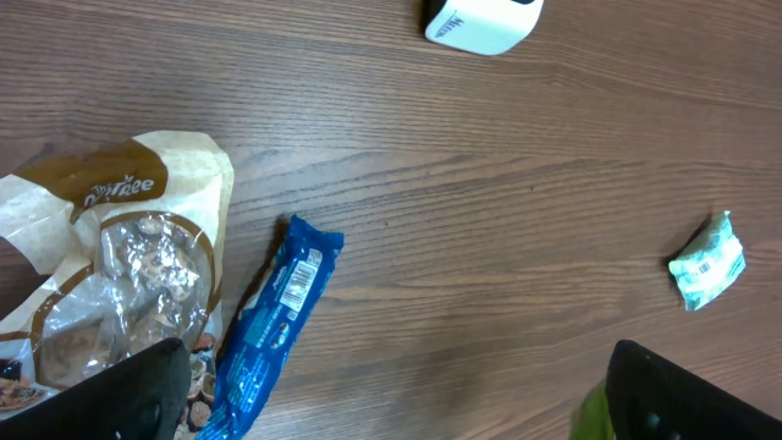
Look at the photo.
To be in line with the blue packet seen at x=275, y=312, the fingertips should slide 85 millimetres left.
The camera depth at the blue packet seen at x=275, y=312 is 292 millimetres.
